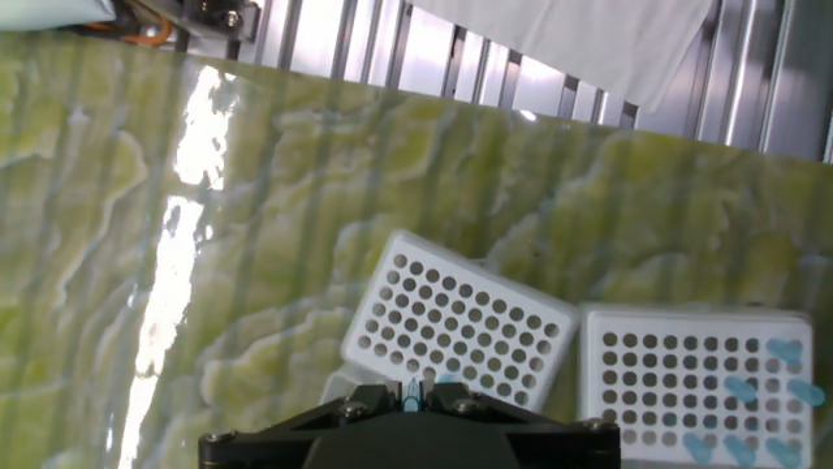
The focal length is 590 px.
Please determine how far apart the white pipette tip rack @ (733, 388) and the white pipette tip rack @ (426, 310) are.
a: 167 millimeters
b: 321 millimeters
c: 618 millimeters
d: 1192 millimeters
a: 167 millimeters

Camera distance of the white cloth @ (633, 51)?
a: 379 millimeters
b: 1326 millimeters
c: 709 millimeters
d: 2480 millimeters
a: 379 millimeters

